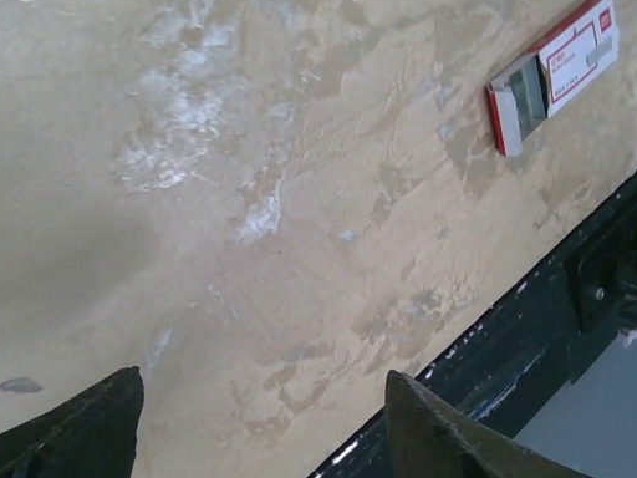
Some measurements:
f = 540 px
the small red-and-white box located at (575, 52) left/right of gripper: Right.
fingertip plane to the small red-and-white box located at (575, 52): 21 centimeters.
